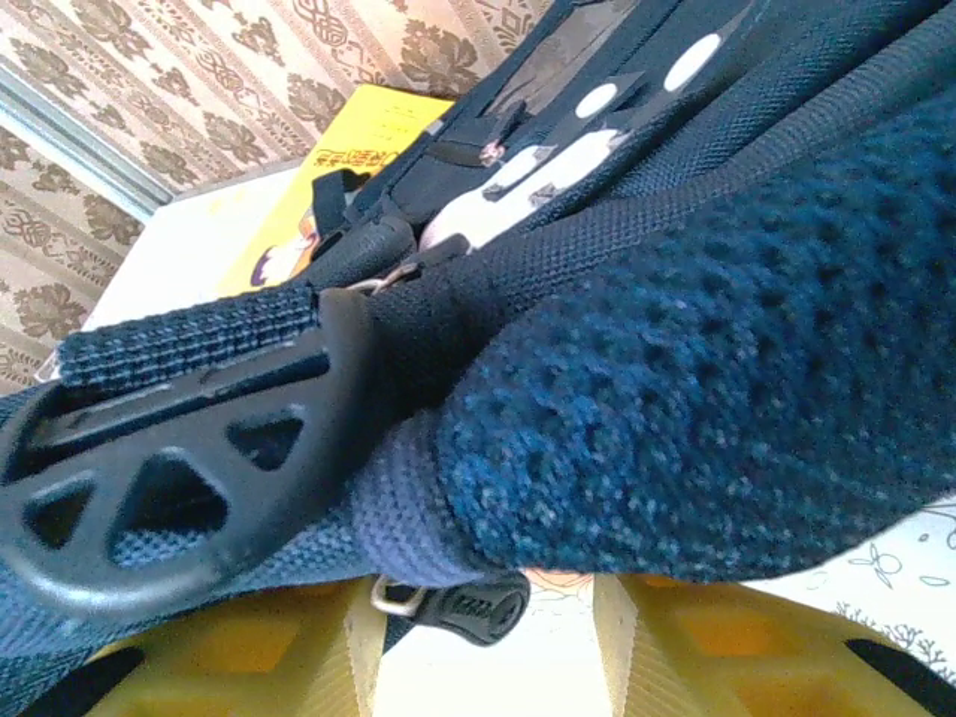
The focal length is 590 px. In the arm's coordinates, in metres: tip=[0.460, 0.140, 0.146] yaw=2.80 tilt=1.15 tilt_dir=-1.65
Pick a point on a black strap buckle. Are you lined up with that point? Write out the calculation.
Black strap buckle: pixel (230, 454)
Spot straight below the gripper: (489, 580)
Offset right in the image ≈ 0.003 m
Offset up in the image ≈ -0.002 m
Image right, in the arm's axes = (cos(yaw), sin(yaw)) = (cos(2.80), sin(2.80)) = (-0.942, 0.335)
Image up, in the arm's axes = (-sin(yaw), cos(yaw)) = (-0.335, -0.942)
Move = offset right × image right + offset up × image up = 0.003 × (-0.942, 0.335) + (-0.002) × (-0.335, -0.942) = (-0.002, 0.003) m
Goal = tip + move = (0.460, 0.140) + (-0.002, 0.003) = (0.458, 0.143) m
Length of the move = √((-0.002)² + 0.003²) = 0.004 m
Lined up (within 0.02 m)? 0.004 < 0.02, so yes
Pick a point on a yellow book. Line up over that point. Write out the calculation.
Yellow book: pixel (380, 120)
Spot straight below the gripper: (489, 580)
Offset right in the image ≈ -0.140 m
Offset up in the image ≈ 0.384 m
Image right, in the arm's axes = (cos(yaw), sin(yaw)) = (cos(2.80), sin(2.80)) = (-0.942, 0.335)
Image up, in the arm's axes = (-sin(yaw), cos(yaw)) = (-0.335, -0.942)
Move = offset right × image right + offset up × image up = -0.140 × (-0.942, 0.335) + 0.384 × (-0.335, -0.942) = (0.003, -0.409) m
Goal = tip + move = (0.460, 0.140) + (0.003, -0.409) = (0.463, -0.269) m
Length of the move = √(0.003² + (-0.409)²) = 0.409 m
Lined up already (within 0.02 m)? 0.409 ≥ 0.02, so no
